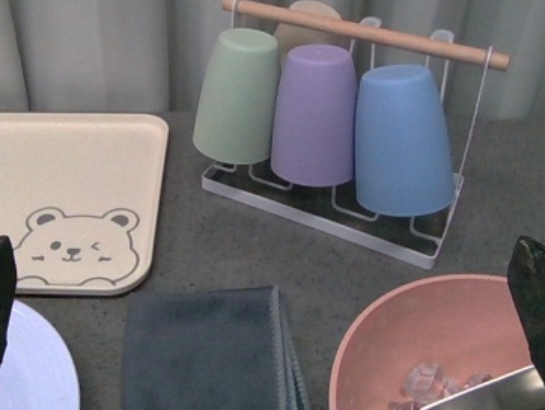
1. Someone wants to drag the pink bowl at 456,321 to the grey cloth at 216,389. Do they drag it right or left in the picture?
A) right B) left
B
2. The grey cloth at 216,389 remains still. In the picture, must the pink bowl at 456,321 travel down or up to get to it?
A) down B) up
A
3. gripper goes 0.23m forward, fingertips short of the grey cloth at 216,389?
A) No B) Yes
A
